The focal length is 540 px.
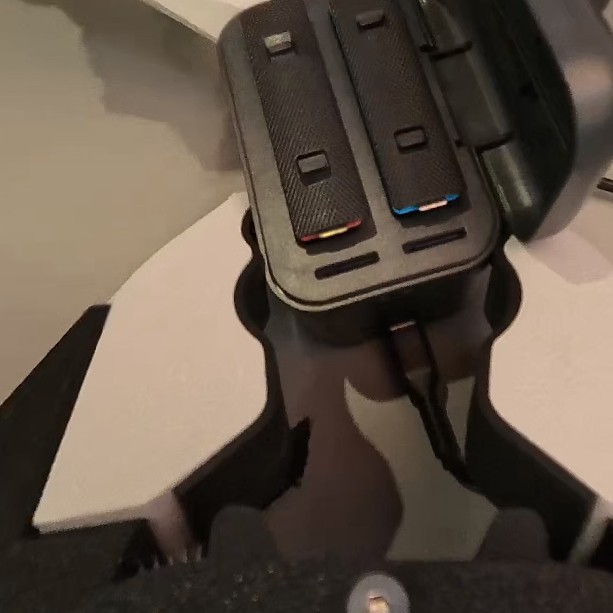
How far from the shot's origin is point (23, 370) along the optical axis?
0.17m

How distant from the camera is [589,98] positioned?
0.193ft

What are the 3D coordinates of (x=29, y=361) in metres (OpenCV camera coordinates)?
(-0.076, 0.013, 0.168)

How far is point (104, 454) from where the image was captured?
2.94 inches

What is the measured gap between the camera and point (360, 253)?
10.2cm

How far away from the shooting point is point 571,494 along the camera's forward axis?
0.208 ft

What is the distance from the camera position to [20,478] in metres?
0.07

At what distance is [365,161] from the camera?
104 millimetres

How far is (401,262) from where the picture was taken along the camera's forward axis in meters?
0.10

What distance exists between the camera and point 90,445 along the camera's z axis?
0.249 ft
